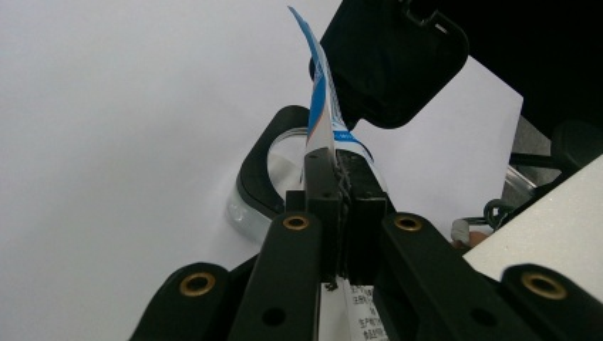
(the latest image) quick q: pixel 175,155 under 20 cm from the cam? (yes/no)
no
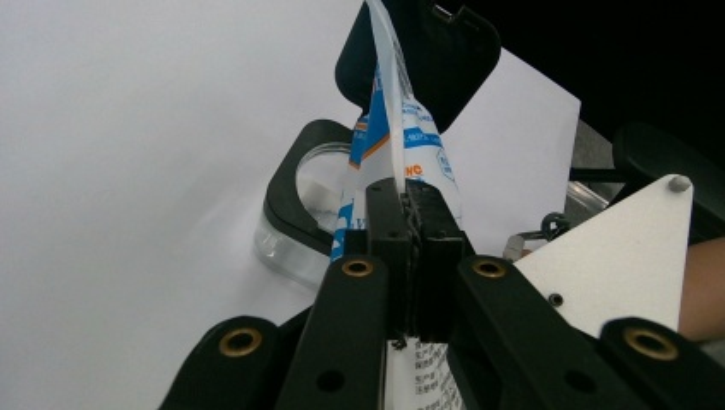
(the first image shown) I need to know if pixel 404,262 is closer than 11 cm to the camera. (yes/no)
yes
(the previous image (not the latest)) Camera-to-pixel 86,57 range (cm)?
Approximately 25.3 cm.
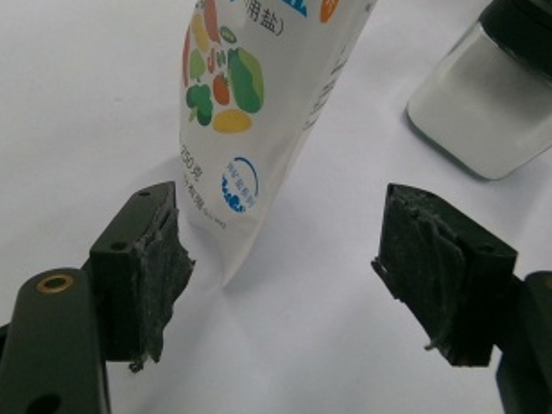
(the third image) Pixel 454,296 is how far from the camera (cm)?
Looks like 7.8 cm.
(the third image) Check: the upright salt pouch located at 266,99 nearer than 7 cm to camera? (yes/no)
no
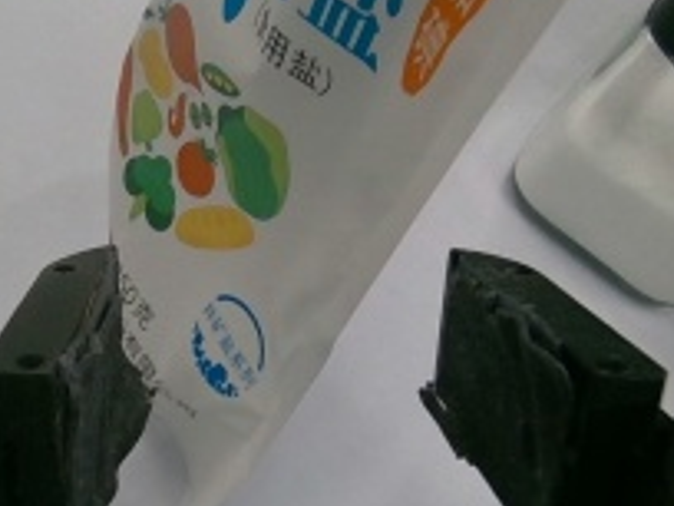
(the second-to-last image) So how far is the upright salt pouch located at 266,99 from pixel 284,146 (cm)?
~1.3 cm
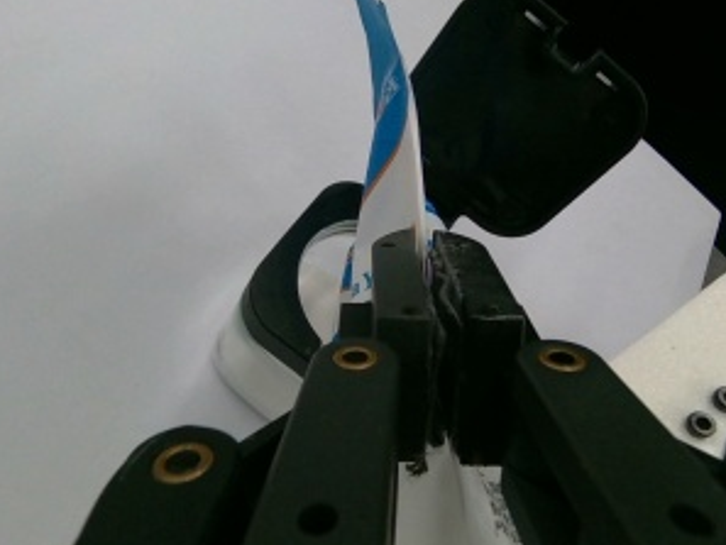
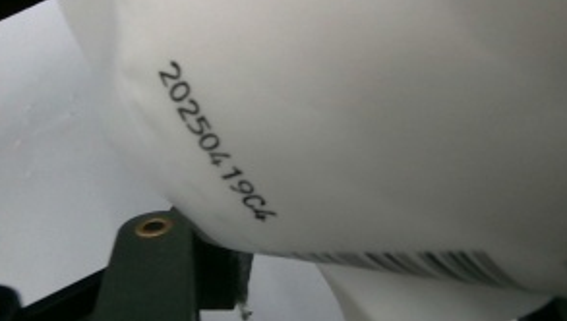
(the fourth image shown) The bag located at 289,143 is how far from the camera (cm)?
About 11.0 cm.
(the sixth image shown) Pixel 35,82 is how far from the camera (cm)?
Close to 24.7 cm.
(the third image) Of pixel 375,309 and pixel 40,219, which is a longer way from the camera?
My answer is pixel 375,309.
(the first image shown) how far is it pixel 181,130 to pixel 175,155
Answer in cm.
2.4 cm
